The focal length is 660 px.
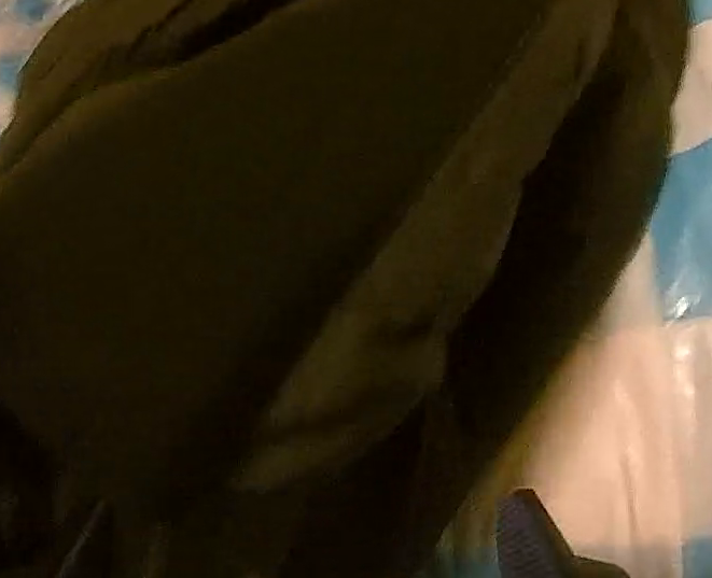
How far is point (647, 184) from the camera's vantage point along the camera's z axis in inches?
7.52

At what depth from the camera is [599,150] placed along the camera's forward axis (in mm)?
191

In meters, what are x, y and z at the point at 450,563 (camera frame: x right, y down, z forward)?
(0.030, 0.083, 0.191)

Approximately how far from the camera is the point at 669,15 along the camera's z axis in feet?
0.669

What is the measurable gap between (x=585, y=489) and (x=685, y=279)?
0.219 feet

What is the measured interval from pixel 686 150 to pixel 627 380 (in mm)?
77

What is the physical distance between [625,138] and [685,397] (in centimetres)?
8.0

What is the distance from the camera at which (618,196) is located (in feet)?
0.621

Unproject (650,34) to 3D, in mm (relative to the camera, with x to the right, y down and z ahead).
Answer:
(100, -87, 199)

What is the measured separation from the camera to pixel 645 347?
0.178 m

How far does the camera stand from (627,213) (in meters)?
0.190

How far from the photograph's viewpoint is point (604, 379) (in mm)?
184

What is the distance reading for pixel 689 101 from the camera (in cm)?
19.6

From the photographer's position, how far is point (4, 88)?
701mm

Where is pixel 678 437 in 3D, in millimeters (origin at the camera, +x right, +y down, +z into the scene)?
(88, 39, 164)
